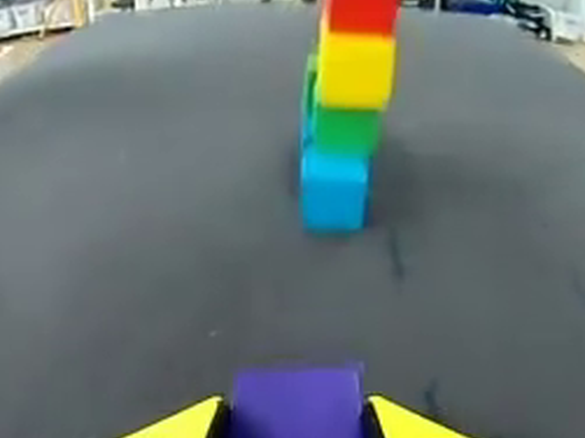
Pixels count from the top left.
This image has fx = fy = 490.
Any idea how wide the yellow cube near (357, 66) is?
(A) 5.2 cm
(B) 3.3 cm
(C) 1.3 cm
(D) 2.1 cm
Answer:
B
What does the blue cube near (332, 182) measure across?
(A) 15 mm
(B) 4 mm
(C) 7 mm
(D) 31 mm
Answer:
D
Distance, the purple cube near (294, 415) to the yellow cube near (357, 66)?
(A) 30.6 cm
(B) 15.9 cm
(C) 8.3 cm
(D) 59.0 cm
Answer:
B
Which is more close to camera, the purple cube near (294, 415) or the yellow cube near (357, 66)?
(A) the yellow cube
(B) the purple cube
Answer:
B
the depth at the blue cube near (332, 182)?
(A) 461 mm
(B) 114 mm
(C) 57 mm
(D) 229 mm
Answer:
D
